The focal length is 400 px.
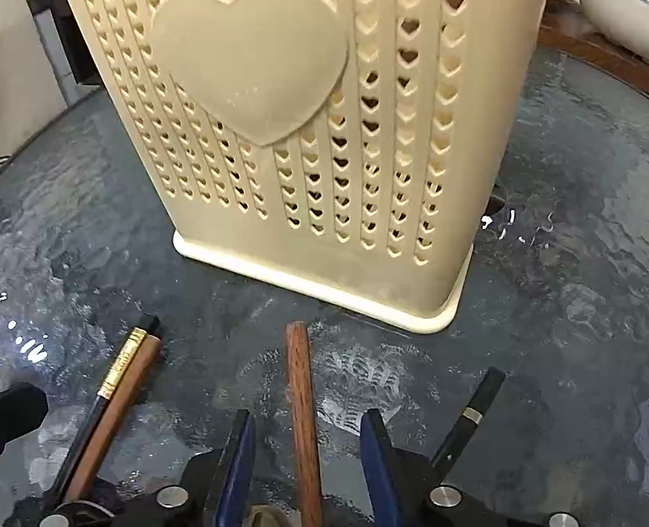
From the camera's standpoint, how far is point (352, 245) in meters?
0.133

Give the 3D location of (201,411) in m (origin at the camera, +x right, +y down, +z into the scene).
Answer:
(-0.045, 0.053, 0.134)

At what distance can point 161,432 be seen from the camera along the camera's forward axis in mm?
129

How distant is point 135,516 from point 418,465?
65mm

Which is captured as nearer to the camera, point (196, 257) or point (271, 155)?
point (271, 155)

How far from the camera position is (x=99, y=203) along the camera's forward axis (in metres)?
0.222

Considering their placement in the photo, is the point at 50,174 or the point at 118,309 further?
the point at 50,174

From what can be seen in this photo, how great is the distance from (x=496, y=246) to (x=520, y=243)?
14 mm

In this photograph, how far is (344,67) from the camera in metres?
0.085

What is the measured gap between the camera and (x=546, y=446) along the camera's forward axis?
11.8 cm

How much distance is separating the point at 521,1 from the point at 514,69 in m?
0.016

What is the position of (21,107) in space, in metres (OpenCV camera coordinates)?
(-0.745, -0.428, 0.747)

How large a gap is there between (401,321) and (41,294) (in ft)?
0.598

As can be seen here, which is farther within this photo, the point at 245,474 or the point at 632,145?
the point at 632,145

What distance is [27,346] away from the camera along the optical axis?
0.155m

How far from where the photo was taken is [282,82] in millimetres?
94

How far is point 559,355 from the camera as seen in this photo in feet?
0.465

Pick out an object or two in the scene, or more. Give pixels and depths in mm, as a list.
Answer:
- utensil basket [307, 104]: 97 mm
- brown chopstick [307, 457]: 118 mm
